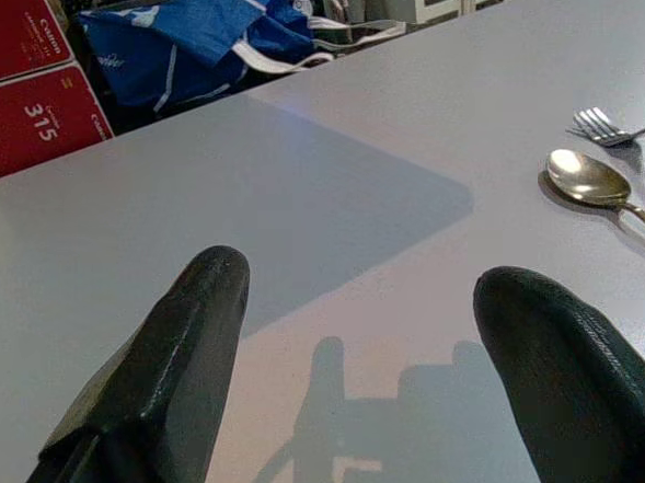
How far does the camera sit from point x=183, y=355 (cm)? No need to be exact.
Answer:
About 7 cm
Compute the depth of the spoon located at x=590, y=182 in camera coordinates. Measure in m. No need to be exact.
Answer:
About 0.28 m
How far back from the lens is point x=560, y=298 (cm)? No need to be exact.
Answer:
About 8 cm
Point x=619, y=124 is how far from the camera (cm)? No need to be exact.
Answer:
About 34 cm
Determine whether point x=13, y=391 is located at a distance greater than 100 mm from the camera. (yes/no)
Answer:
Yes
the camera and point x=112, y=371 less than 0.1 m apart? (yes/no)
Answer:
Yes
